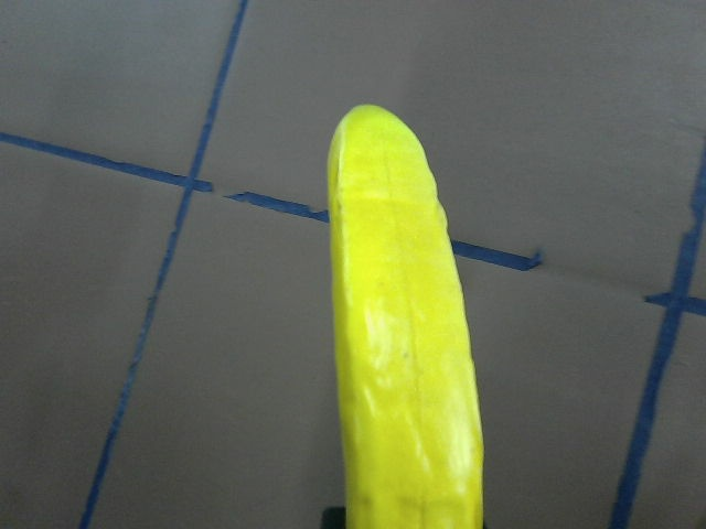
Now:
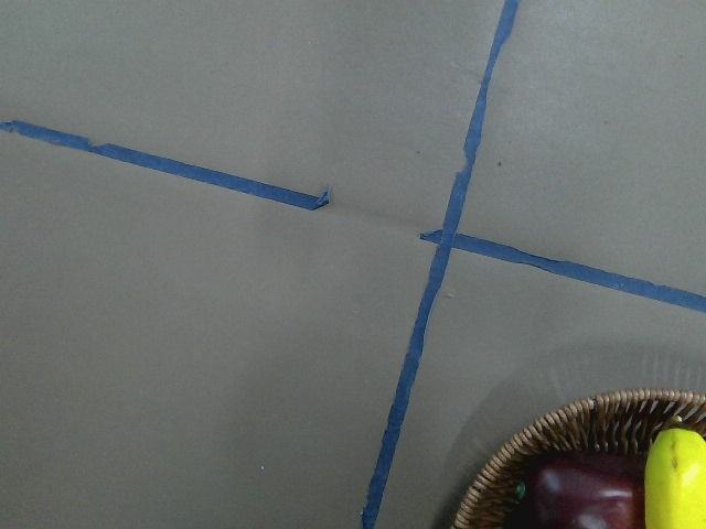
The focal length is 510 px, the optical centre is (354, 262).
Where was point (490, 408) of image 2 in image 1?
out of view
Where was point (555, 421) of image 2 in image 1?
out of view
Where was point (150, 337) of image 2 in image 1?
hidden
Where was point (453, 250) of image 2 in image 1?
[685, 314]
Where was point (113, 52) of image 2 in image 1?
[328, 131]
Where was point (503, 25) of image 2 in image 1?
out of view
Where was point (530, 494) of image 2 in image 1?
out of view
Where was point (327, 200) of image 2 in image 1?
[539, 260]
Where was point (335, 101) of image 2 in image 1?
[544, 165]
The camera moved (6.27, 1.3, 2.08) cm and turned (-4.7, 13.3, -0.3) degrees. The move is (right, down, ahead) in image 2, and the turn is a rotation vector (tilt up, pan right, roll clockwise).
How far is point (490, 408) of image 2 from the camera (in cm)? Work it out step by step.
Match in image 1: out of view, so can't triangulate
Depth by eye ≈ 33.0 cm
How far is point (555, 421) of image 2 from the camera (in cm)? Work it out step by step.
Match in image 1: out of view, so can't triangulate
Depth by eye ≈ 28.4 cm
